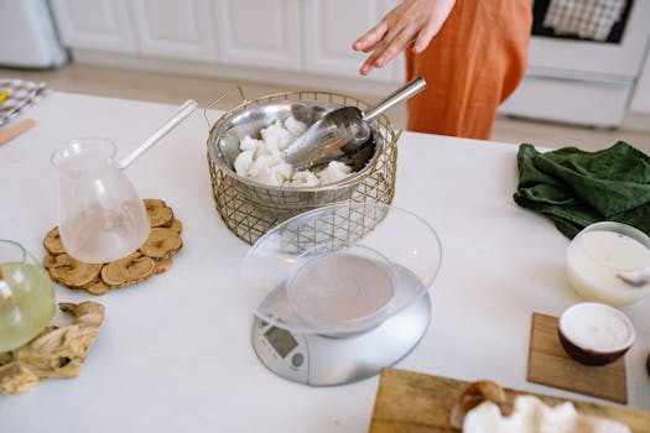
Input: How long would a straight line from the gold wire basket at (291, 202) to the wooden coaster at (123, 266) be? Roughly is fine.
Output: In the real scene, the gold wire basket at (291, 202) and the wooden coaster at (123, 266) are separated by 22 centimeters, point to point.
Input: what's the real distance the metal scoop at (343, 130) to the glass pitcher at (97, 203)
Roughly is fine.
Output: The metal scoop at (343, 130) and the glass pitcher at (97, 203) are 32 centimeters apart.
Input: I need to know if the wooden coaster at (123, 266) is closer than 190 centimeters to the camera. Return a boolean.
Output: true
Input: how far away is the metal scoop from the camera in this shot
Roughly is fine.
Output: The distance between the lens and the metal scoop is 114 centimeters.
Input: how far away is the glass pitcher at (97, 203) from the camera in this shot
Roughly is fine.
Output: Looking through the camera, the glass pitcher at (97, 203) is about 102 centimeters away.
